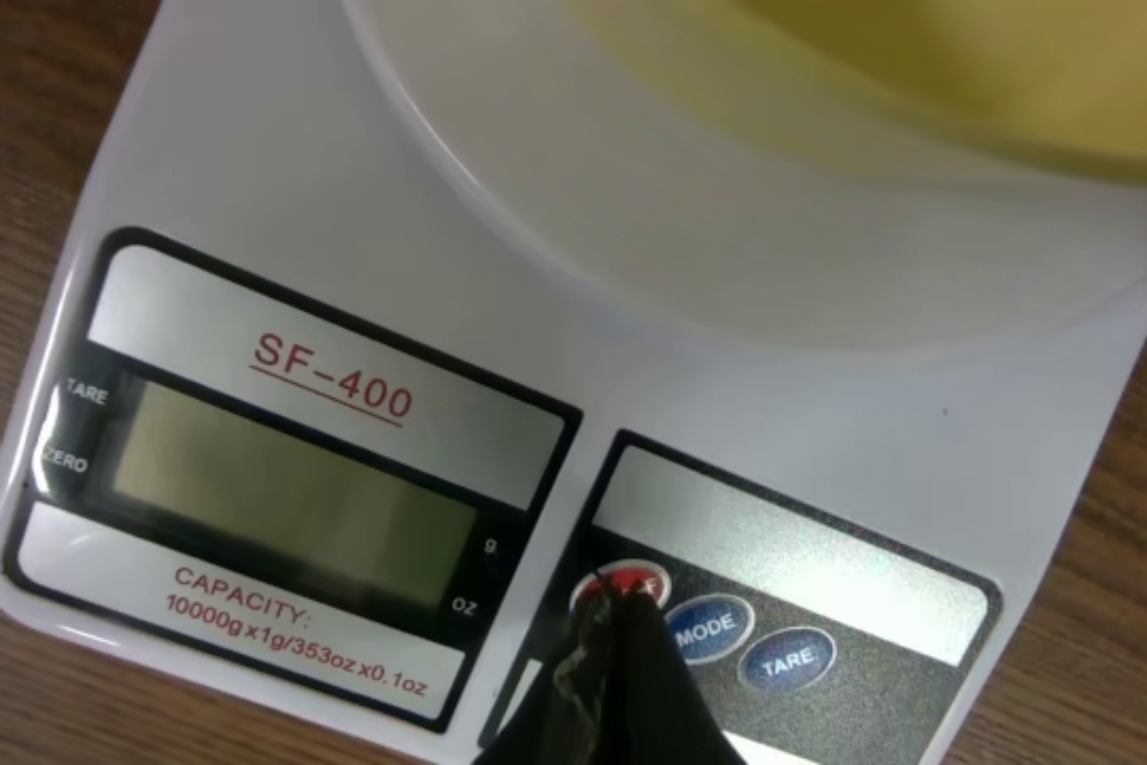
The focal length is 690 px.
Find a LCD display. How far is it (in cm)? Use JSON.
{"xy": [287, 472], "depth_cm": 9.9}
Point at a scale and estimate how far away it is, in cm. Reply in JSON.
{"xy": [268, 147], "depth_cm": 9.2}
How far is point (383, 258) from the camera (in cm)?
9.4
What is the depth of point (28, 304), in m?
0.111
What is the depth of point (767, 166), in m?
0.085
